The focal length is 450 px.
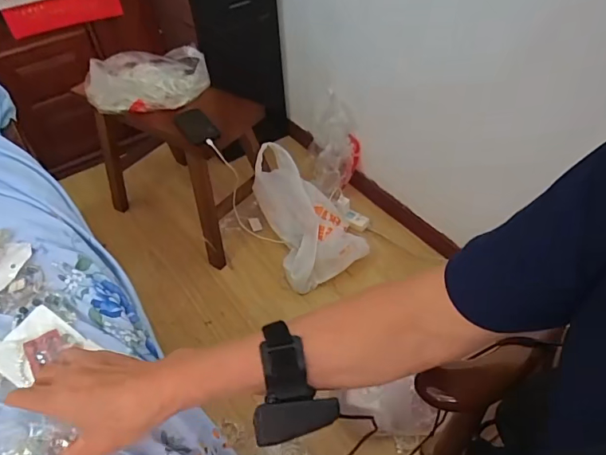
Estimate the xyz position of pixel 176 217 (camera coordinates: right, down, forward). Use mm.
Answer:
(-474, -33, 1677)

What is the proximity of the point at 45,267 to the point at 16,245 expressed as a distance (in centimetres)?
6.3

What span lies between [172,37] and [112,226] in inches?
28.31

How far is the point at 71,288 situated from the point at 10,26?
138.0cm

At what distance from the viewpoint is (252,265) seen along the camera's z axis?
1.461m

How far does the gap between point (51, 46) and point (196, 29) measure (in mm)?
497

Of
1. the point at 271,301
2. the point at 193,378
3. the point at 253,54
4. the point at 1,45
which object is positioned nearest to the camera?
the point at 193,378

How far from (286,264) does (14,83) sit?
1.127 metres

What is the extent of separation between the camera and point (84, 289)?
51.6 centimetres

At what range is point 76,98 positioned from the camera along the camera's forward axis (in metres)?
1.582

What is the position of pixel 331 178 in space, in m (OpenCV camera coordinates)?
(0.097, -0.163, 1.544)

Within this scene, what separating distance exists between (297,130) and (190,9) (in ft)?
1.913

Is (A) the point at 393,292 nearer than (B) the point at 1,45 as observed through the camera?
Yes

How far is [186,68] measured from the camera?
4.594 feet

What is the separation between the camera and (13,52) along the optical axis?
152.8 centimetres

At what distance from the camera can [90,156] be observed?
1774 mm

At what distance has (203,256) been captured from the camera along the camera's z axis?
1.503 m

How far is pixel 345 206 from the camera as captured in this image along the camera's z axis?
154.3cm

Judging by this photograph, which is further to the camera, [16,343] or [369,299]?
[16,343]

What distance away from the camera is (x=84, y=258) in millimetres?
544

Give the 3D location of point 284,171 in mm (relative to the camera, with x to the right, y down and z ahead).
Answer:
(-60, -172, 1438)

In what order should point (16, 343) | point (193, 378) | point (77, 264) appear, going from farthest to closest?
1. point (77, 264)
2. point (16, 343)
3. point (193, 378)

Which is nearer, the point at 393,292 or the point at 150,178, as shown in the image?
the point at 393,292
